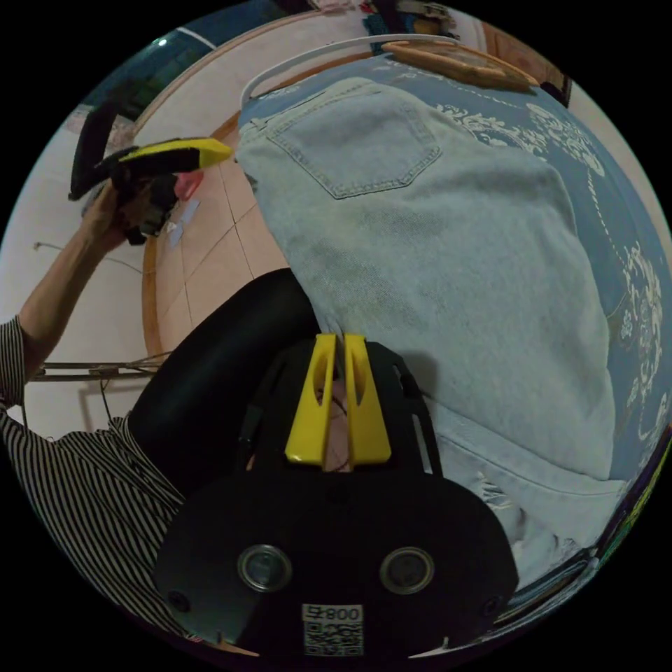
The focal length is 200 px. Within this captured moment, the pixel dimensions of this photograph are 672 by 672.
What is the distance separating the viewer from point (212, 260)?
1.093m

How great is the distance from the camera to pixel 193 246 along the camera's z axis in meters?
1.220
